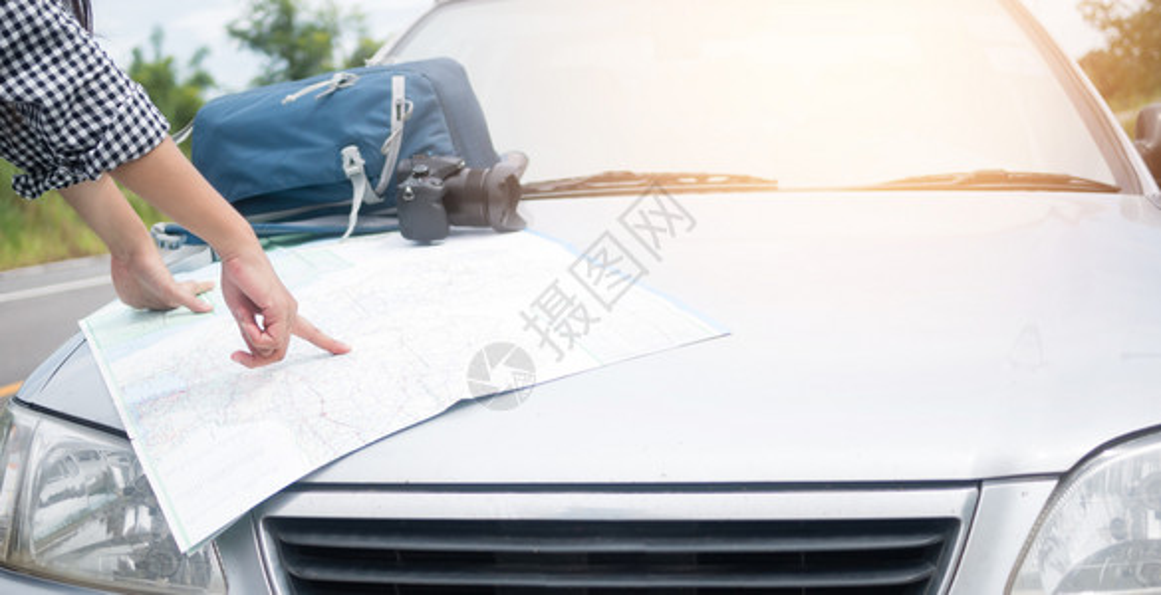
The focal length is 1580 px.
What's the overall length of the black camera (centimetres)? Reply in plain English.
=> A ruler laid along the black camera would read about 19cm.
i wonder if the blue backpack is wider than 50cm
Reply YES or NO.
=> NO.
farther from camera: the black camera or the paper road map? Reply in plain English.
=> Checking the black camera against the paper road map, the farther from the camera turns out to be the black camera.
